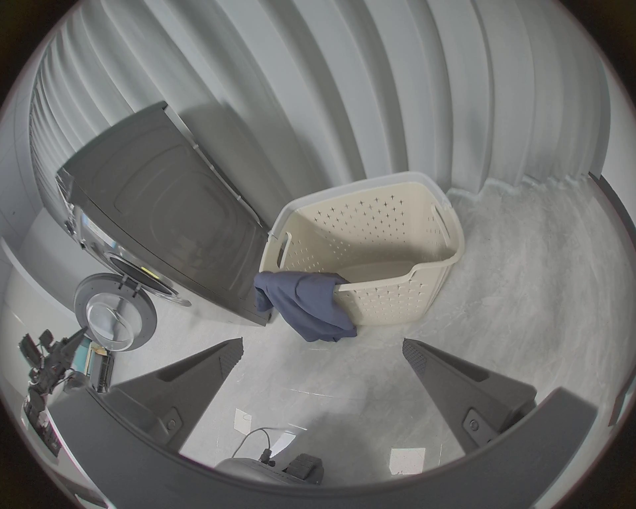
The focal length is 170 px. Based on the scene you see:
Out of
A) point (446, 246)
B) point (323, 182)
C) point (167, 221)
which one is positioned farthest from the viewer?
point (323, 182)

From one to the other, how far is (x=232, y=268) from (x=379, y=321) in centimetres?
50.9

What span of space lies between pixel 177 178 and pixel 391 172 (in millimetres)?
736

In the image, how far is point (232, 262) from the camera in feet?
1.836

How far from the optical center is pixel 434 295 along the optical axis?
0.305 m

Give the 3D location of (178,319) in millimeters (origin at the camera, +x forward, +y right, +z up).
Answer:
(998, -1033, -482)

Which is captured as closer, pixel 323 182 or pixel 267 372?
pixel 267 372

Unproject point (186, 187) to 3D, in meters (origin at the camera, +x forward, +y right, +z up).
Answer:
(0.422, -0.399, 0.202)

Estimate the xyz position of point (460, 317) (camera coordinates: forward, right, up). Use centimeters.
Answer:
(41.4, 43.1, -19.3)

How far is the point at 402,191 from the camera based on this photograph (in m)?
0.380

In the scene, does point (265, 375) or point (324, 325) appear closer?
point (324, 325)

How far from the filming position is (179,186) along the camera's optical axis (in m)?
0.397

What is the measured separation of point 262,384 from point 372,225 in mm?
691

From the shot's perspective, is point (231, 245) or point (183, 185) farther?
point (231, 245)

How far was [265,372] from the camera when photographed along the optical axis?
0.563 meters

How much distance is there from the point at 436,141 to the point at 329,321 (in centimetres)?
69.7

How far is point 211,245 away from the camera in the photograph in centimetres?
49.1

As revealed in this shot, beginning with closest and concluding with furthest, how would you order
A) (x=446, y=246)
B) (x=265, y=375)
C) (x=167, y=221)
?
(x=446, y=246), (x=167, y=221), (x=265, y=375)

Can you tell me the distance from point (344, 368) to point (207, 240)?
58.8cm

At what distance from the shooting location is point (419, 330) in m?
0.451

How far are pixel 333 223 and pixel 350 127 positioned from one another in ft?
1.265

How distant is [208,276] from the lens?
465 millimetres

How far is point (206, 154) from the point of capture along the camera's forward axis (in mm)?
520
